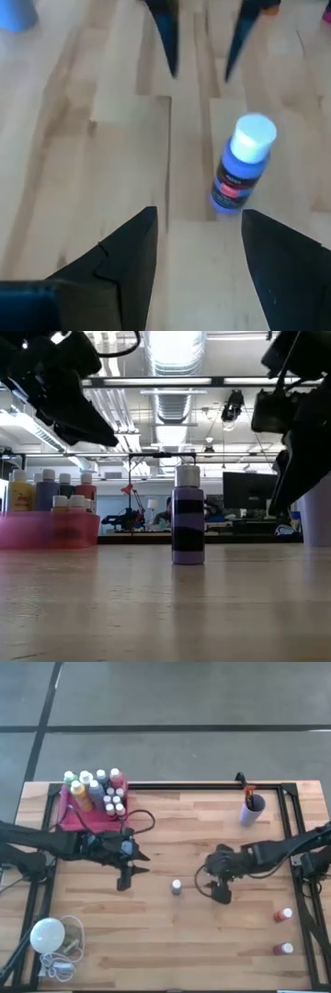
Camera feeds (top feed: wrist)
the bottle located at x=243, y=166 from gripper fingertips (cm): 10.5
